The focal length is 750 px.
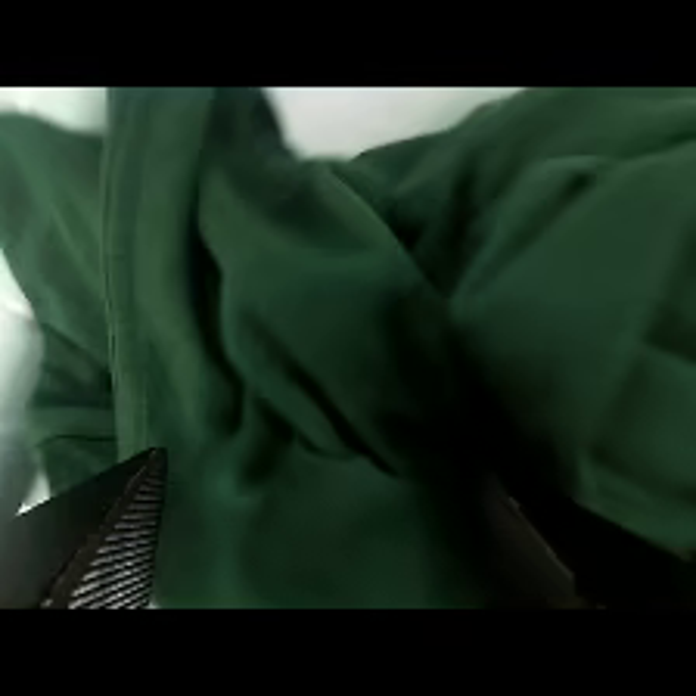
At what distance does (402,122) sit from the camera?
0.680 feet

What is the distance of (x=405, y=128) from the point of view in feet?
0.679

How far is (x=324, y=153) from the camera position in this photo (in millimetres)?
213
